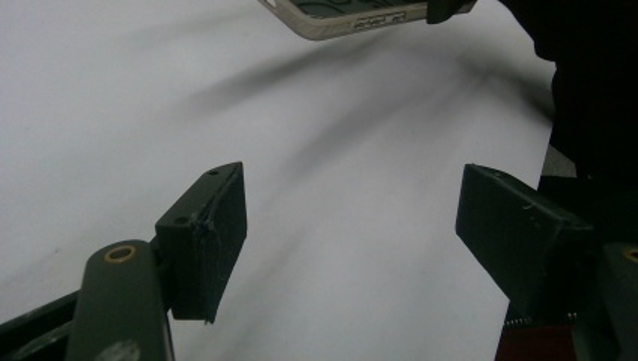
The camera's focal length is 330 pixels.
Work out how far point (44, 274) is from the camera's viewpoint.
I'd say 12.4 cm.
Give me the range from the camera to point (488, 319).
About 17.5 cm from the camera.
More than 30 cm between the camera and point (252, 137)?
no
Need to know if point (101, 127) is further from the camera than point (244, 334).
yes
